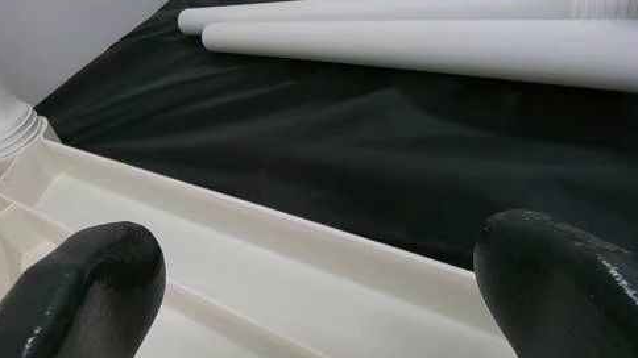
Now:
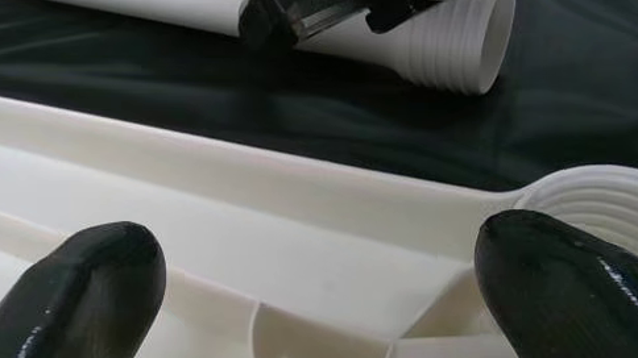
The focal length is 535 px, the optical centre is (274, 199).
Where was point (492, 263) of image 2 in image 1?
on the gripper
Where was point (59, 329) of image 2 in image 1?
on the gripper
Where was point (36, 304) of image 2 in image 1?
on the gripper
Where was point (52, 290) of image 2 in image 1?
on the gripper
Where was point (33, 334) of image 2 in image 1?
on the gripper
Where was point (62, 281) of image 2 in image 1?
on the gripper
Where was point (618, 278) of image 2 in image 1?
on the gripper
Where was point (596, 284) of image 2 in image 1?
on the gripper
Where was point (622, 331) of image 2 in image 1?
on the gripper
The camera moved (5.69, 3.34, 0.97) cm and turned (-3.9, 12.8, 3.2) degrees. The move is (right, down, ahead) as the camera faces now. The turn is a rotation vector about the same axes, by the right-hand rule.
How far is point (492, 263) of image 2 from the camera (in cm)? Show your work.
Match in image 1: it moves with the camera, so can't triangulate
Depth ≈ 9.7 cm
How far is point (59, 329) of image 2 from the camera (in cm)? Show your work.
Match in image 1: it moves with the camera, so can't triangulate
Depth ≈ 6.4 cm
